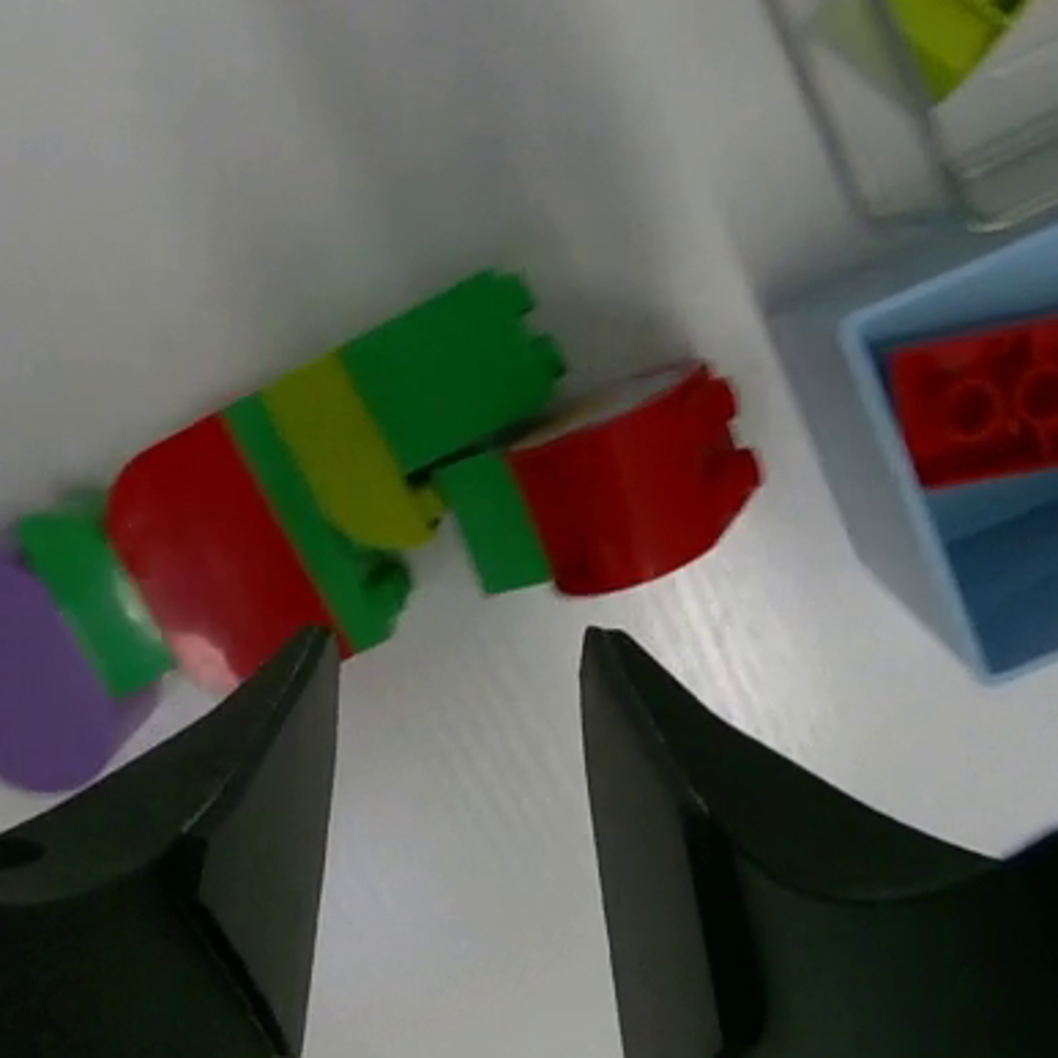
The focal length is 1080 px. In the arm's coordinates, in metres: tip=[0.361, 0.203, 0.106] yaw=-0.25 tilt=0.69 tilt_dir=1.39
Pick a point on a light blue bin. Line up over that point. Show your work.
Light blue bin: pixel (1023, 567)
Spot straight below the gripper: (484, 528)
Error right in the image ≈ 0.118 m
Error up in the image ≈ -0.009 m
Image right, in the arm's axes = (cos(yaw), sin(yaw)) = (cos(-0.25), sin(-0.25)) = (0.969, -0.247)
Image up, in the arm's axes = (-sin(yaw), cos(yaw)) = (0.247, 0.969)
Move = error right × image right + error up × image up = 0.118 × (0.969, -0.247) + (-0.009) × (0.247, 0.969) = (0.112, -0.038) m
New position = tip + move = (0.361, 0.203) + (0.112, -0.038) = (0.473, 0.165) m
Distance to move = √(0.112² + (-0.038)²) = 0.118 m
Lined up before the move (within 0.02 m)? 0.118 ≥ 0.02, so no
